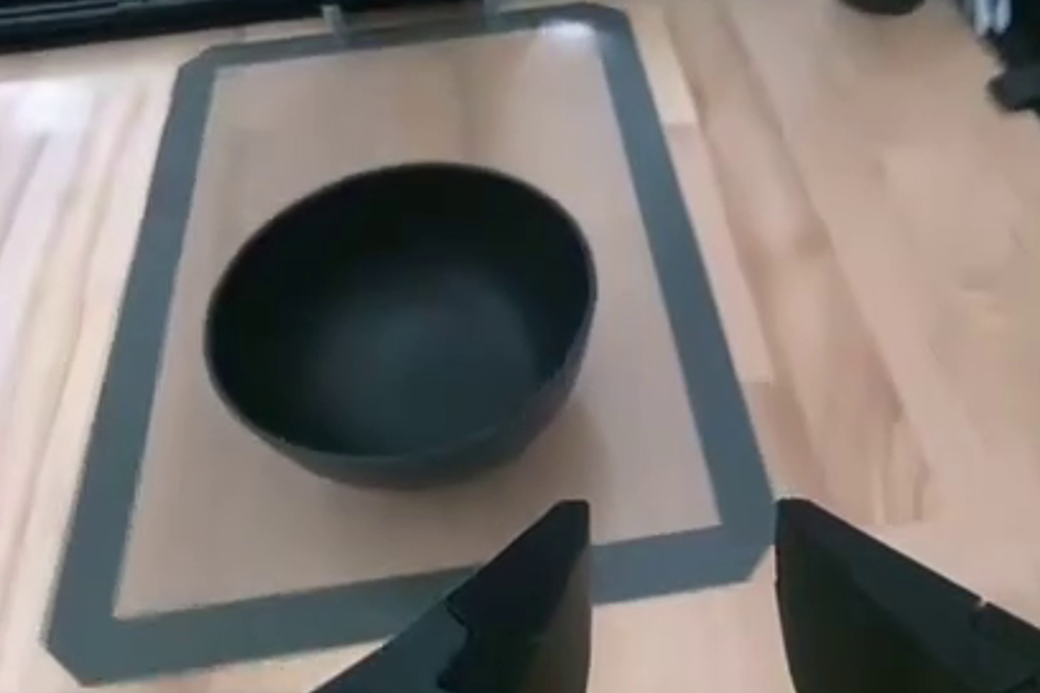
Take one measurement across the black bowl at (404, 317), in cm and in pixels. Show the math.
Physical size ~ 14.4 cm
Edge pixels: (207, 326), (590, 326)
Size in the image = 590 - 207 = 383 px
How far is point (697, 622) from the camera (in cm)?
31.7
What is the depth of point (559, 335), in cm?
34.6
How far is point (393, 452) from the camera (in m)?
0.333
